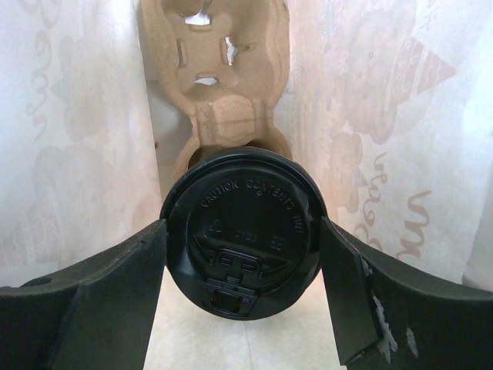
gripper opening for the lid (centimeters): 7
the brown cardboard carrier or the lid in front: lid
